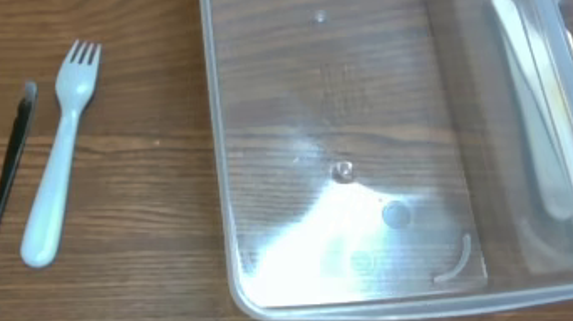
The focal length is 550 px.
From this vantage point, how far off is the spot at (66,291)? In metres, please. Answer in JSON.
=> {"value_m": 0.307}
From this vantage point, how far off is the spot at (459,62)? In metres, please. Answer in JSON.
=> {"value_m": 0.410}
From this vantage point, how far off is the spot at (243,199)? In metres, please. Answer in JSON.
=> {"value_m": 0.347}
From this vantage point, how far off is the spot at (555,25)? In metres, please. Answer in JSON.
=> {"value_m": 0.309}
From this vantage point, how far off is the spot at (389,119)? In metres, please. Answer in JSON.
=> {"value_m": 0.386}
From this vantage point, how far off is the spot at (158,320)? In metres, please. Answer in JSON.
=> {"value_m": 0.312}
